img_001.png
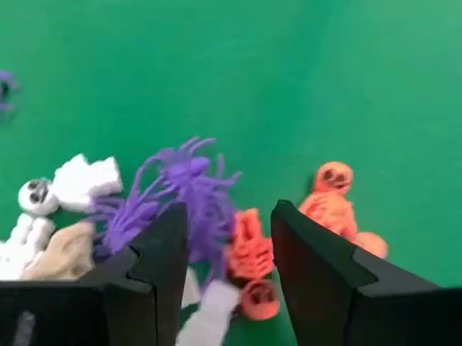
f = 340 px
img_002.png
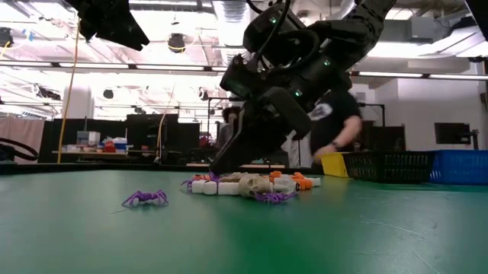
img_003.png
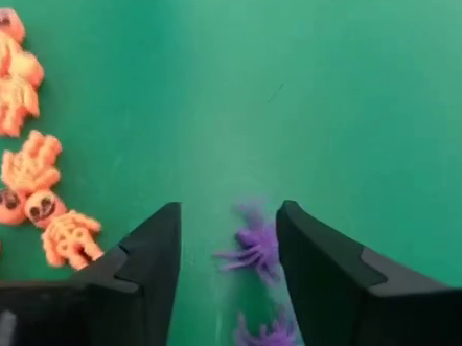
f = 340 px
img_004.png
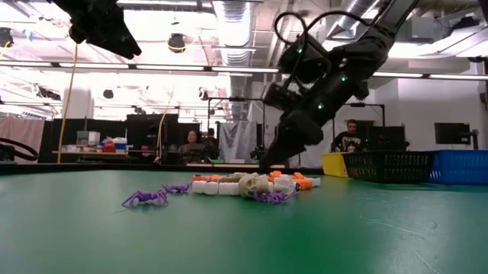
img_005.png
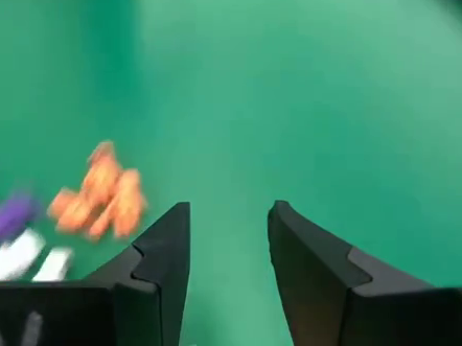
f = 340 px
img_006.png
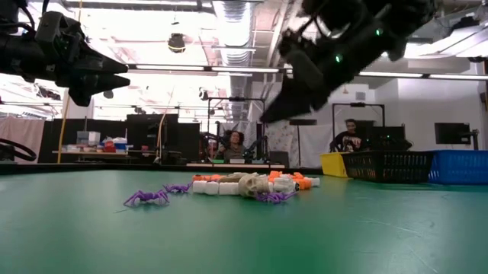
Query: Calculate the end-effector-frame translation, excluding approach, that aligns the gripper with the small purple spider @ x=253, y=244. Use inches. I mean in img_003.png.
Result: Move 0.4 in to the right and 0.8 in down.
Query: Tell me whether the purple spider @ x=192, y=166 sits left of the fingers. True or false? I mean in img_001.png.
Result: True
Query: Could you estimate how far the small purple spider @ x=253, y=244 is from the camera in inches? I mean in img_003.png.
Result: 5.1 in.
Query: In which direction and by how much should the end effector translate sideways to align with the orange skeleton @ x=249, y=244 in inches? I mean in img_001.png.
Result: My estimate is 0.3 in to the right.
